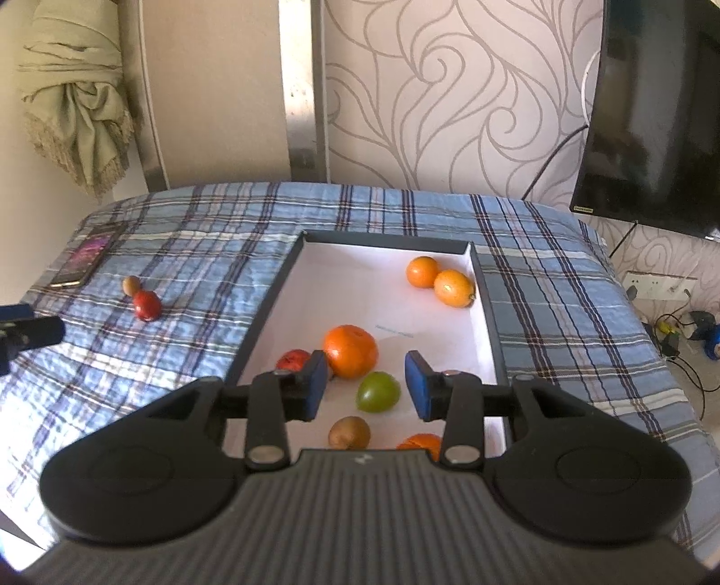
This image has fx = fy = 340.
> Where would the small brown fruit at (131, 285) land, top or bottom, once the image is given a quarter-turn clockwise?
top
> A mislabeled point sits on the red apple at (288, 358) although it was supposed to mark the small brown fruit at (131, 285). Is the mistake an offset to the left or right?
right
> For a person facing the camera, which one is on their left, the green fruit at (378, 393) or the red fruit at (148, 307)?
the green fruit
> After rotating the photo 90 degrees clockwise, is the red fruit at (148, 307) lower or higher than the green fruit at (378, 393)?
higher
